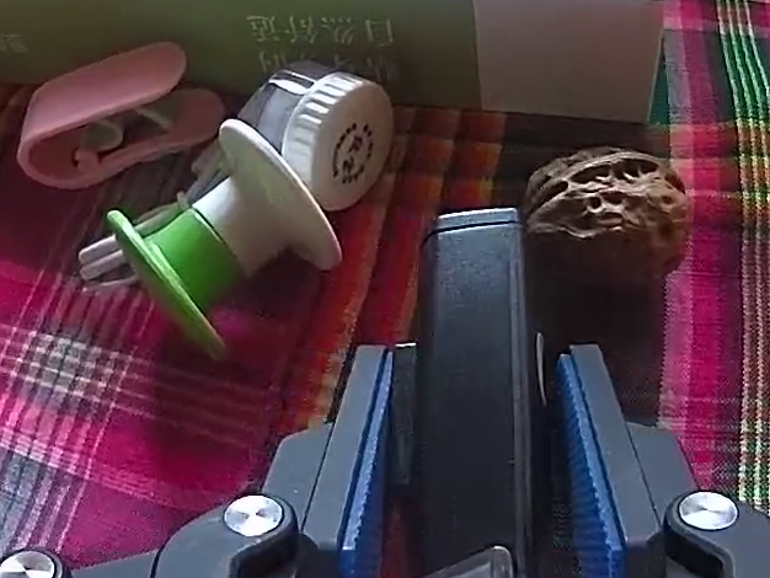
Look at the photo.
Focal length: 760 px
**Question:** With x growing to the right, is centre_x minus the walnut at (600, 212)'s x greater than zero?
[A] no [B] yes
**Answer:** A

**Question:** If one sentence says the walnut is not left of centre and another says the walnut is not right of centre, which sentence is wrong, the second or the first?
[A] the second [B] the first
**Answer:** A

